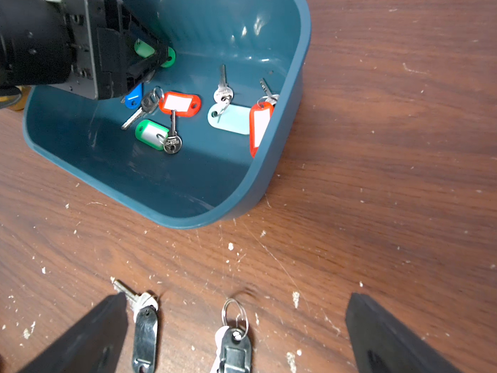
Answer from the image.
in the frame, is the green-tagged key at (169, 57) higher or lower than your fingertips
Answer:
Higher
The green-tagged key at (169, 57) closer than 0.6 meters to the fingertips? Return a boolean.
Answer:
True
